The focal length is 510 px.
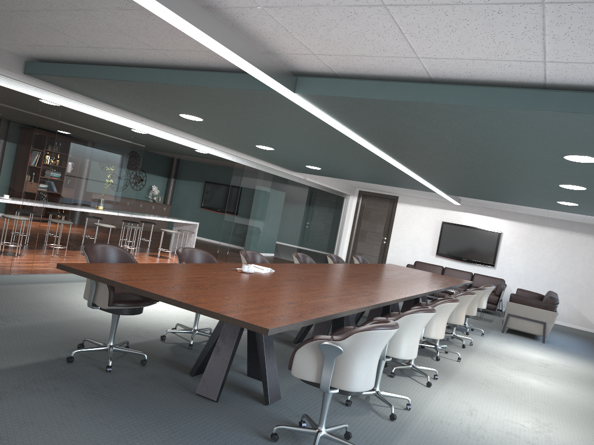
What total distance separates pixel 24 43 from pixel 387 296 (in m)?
3.64

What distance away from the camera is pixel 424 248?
40.0 feet

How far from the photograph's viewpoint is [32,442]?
229cm

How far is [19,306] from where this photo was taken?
14.5 feet

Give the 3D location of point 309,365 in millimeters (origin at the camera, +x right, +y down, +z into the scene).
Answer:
(63, 727, 2607)

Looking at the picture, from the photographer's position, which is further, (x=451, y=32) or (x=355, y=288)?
(x=355, y=288)

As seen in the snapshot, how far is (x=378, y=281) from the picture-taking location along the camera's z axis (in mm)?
5313

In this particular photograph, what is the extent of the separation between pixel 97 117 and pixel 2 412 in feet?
13.0

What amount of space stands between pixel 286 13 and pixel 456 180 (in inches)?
177

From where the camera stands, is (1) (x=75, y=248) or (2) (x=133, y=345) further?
(1) (x=75, y=248)

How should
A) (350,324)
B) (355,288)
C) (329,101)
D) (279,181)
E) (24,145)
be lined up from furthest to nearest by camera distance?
(279,181), (24,145), (350,324), (355,288), (329,101)

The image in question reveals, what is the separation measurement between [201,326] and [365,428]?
221 cm

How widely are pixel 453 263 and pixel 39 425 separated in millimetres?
10582

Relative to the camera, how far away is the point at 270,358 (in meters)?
3.33

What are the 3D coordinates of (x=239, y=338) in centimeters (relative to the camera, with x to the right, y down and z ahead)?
(-37, 74, 327)

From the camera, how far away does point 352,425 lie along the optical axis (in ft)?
10.5

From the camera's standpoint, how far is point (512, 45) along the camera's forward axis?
7.94 ft

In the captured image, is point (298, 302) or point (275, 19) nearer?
point (275, 19)

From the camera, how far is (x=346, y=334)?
255 centimetres

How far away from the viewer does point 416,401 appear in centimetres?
391

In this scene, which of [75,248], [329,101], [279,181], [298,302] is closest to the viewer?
[298,302]

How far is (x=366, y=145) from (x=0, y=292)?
3706 millimetres

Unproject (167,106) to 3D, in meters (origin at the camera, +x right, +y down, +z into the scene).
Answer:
(-1.27, -1.14, 5.05)
